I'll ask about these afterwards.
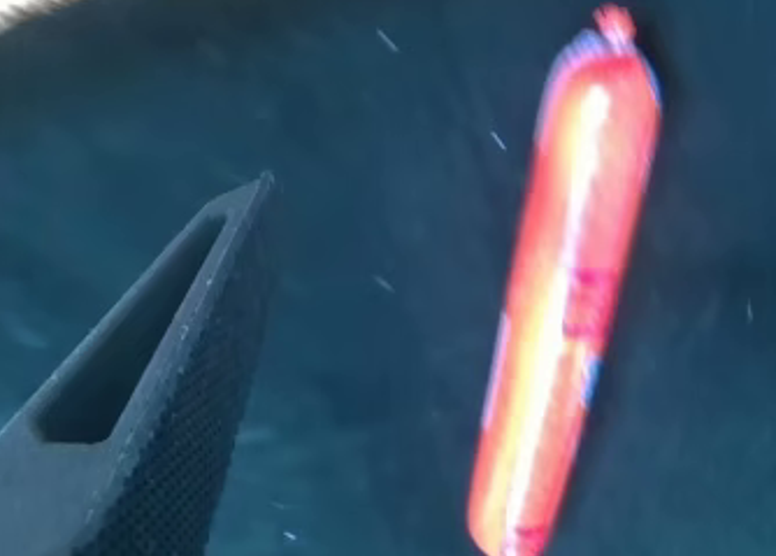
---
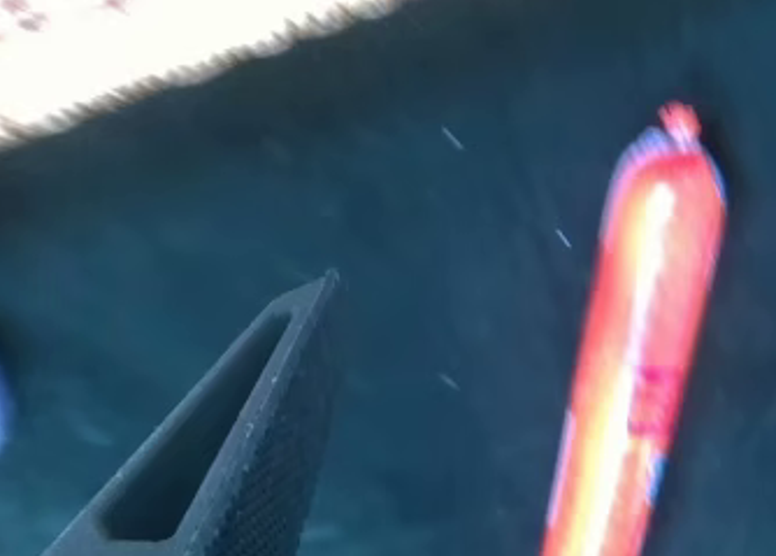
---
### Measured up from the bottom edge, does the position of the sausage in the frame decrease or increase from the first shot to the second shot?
decrease

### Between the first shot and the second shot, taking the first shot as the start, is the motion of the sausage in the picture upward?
no

